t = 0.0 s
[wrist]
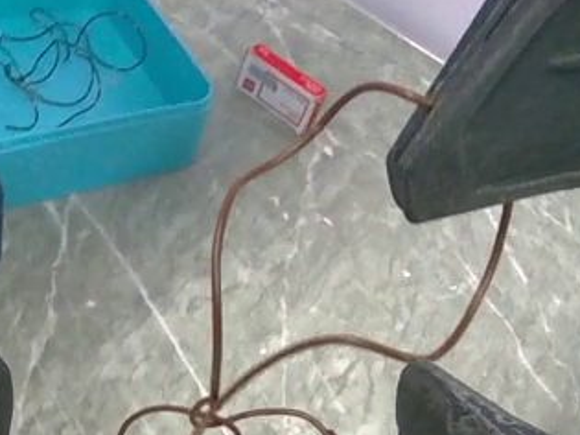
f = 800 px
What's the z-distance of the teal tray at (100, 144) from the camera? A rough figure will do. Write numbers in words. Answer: Fifty centimetres.
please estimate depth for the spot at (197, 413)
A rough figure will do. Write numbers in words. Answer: Forty-four centimetres.
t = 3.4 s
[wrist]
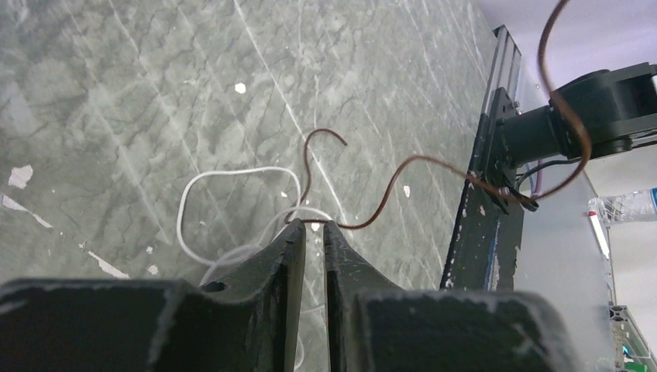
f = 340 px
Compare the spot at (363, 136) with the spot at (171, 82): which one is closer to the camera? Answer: The spot at (171, 82).
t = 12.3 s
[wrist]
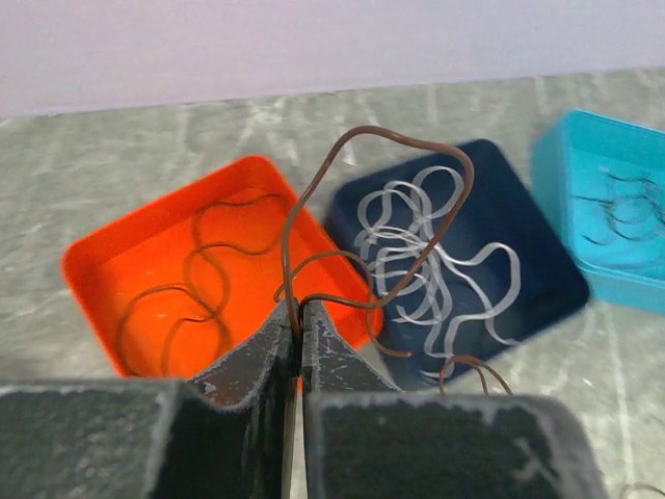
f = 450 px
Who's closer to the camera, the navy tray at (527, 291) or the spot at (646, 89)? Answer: The navy tray at (527, 291).
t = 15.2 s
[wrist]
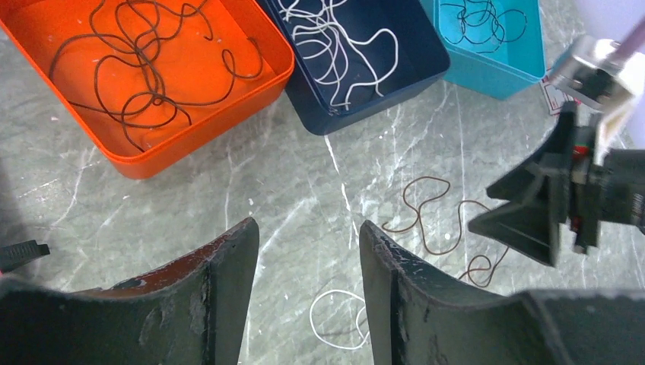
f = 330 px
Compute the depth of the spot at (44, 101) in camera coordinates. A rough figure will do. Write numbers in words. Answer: Twenty-eight centimetres.
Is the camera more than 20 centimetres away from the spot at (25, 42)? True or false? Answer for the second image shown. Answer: False.
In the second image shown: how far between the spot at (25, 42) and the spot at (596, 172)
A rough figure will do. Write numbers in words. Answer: One hundred eight centimetres.
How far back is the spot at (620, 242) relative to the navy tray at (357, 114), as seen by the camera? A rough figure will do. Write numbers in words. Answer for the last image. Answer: Eighteen centimetres.
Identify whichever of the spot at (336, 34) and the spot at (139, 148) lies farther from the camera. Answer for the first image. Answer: The spot at (336, 34).
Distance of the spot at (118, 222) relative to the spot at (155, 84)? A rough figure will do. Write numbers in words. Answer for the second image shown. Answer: Seven centimetres.
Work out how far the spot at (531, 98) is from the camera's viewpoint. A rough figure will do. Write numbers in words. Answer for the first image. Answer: Fifteen centimetres.
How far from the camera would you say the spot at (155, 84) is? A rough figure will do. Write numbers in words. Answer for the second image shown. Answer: Seventeen centimetres.
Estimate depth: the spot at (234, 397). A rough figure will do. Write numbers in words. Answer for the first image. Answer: Forty-six centimetres.
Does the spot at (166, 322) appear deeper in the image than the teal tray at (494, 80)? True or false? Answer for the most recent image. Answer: False.
